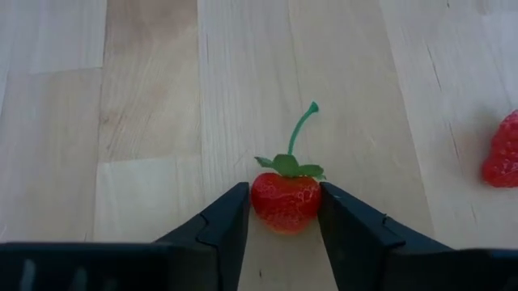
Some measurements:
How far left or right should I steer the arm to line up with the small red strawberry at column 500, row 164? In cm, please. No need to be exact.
8 cm right
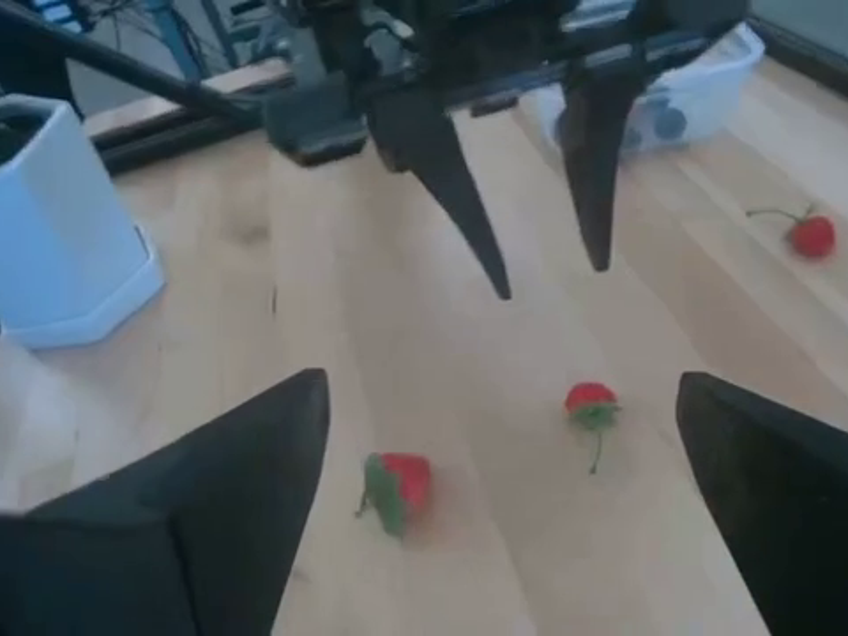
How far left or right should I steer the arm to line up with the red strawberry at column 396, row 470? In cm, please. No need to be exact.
4 cm left
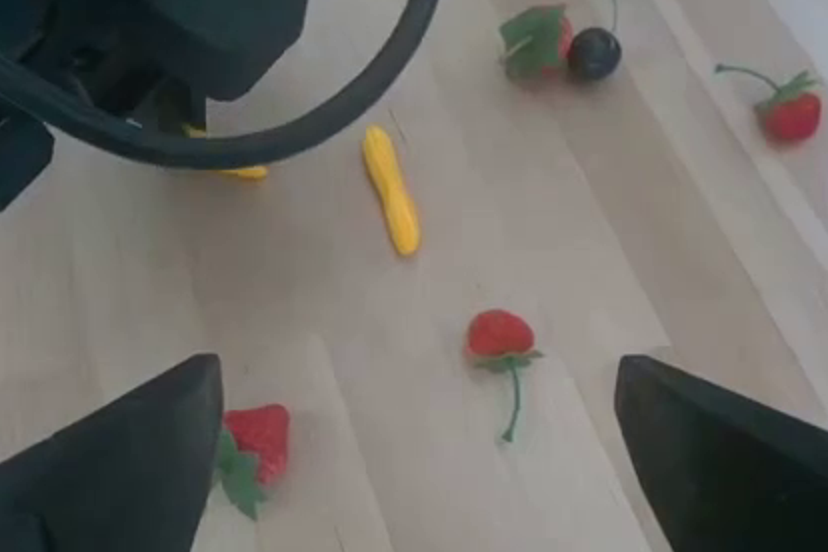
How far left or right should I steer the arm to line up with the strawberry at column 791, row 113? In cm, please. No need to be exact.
19 cm right
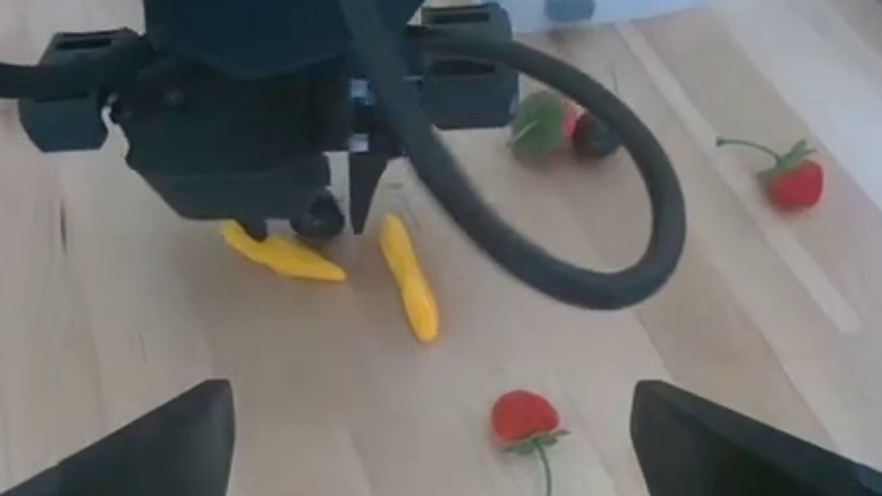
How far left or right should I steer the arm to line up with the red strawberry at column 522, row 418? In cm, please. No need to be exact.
5 cm right
